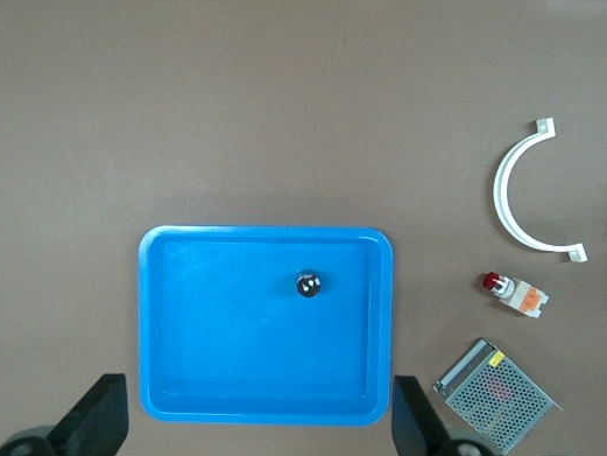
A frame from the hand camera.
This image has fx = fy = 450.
**Question:** Is the surface at (x=258, y=99) less than 300 millimeters away from where the picture was taken? Reply YES or NO.
**Answer:** NO.

**Question:** What distance is the surface at (x=339, y=378) from the camera at? Answer in millimeters. No need to be exact.
**Answer:** 627 millimeters.

**Question:** Measure the straight-line distance from the blue tray seen at (x=190, y=401) to the surface at (x=315, y=64). Answer in millimeters. No need to be exact.
**Answer:** 492 millimeters.

**Question:** Estimate the real-world distance between the surface at (x=339, y=378) and the surface at (x=6, y=258). Answer in millimeters. No need to be exact.
**Answer:** 494 millimeters.

**Question:** How far is the surface at (x=75, y=376) located from the surface at (x=27, y=93)? Answer in millimeters. No need to be exact.
**Answer:** 398 millimeters.

**Question:** the camera and the blue tray seen at (x=190, y=401) less than 1000 millimeters apart? Reply YES or NO.
**Answer:** YES.

**Question:** How far does the camera sit from the surface at (x=75, y=376)? Answer in millimeters. No need to be exact.
**Answer:** 619 millimeters.

